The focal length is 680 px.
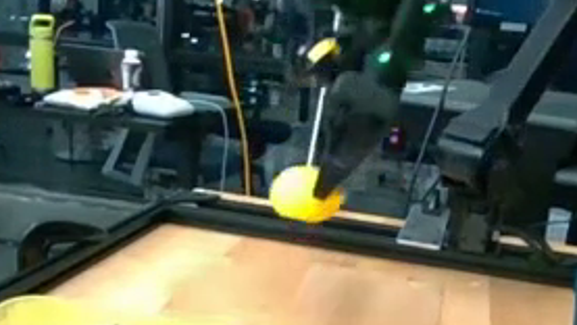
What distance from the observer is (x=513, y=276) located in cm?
72.1

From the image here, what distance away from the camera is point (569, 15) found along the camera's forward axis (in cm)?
72.8

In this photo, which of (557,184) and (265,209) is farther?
(557,184)

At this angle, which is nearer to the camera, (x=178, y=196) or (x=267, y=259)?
(x=267, y=259)

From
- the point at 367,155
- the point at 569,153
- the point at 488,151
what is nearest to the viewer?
the point at 367,155

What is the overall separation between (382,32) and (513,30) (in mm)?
524

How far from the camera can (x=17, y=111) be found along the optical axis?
2.204 m

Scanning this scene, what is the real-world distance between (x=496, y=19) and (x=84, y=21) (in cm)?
288.3

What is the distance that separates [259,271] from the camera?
2.241 ft

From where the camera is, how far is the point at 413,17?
61.4 cm

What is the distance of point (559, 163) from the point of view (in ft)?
3.366

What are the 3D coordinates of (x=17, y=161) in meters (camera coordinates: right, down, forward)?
(-1.402, 0.005, 3.617)

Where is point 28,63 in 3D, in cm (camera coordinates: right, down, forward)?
(-95.7, -35.6, 261.4)

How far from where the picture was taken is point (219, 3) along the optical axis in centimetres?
334.9

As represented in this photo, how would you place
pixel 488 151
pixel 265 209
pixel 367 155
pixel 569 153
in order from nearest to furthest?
pixel 367 155, pixel 488 151, pixel 265 209, pixel 569 153

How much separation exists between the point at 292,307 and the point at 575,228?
617 millimetres

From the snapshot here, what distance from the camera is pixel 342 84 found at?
0.563 meters

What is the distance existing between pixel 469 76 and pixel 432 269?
0.476 metres

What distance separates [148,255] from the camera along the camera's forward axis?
27.77 inches

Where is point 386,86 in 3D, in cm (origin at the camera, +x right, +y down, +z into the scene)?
(8.7, -6.6, 60.6)

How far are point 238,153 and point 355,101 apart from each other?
225.4 centimetres

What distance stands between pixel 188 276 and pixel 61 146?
3.071 m
